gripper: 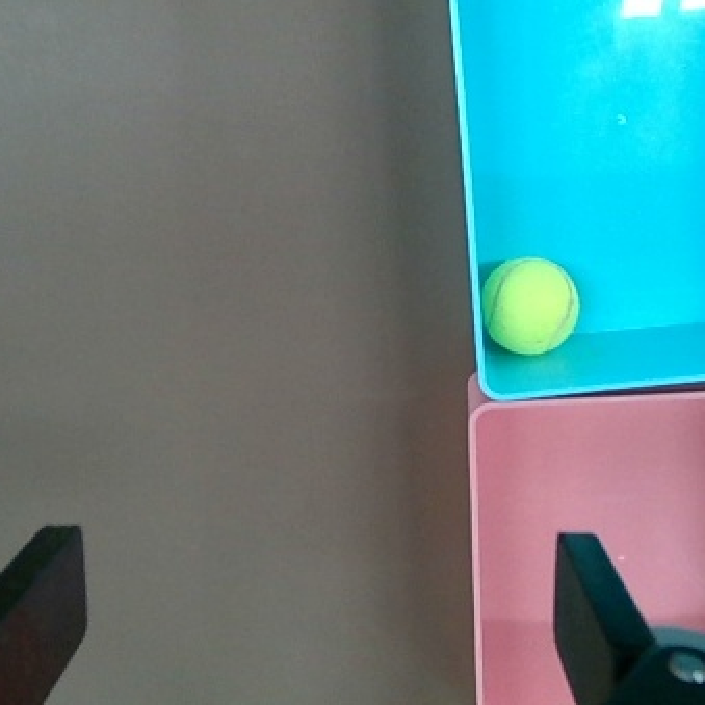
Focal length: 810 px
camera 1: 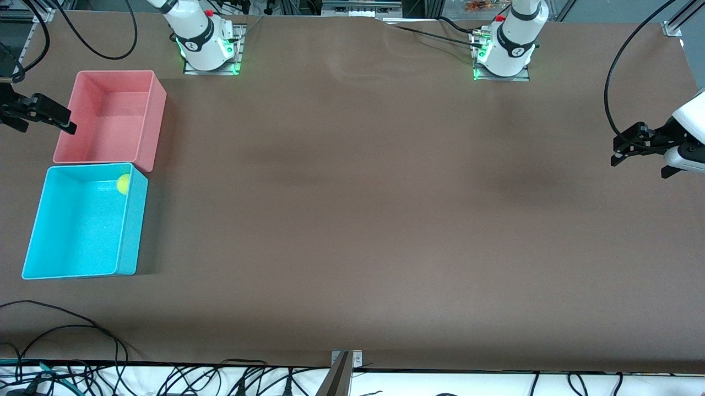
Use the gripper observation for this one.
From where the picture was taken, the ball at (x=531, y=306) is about 532 mm away.
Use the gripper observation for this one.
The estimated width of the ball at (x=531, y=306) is 64 mm.
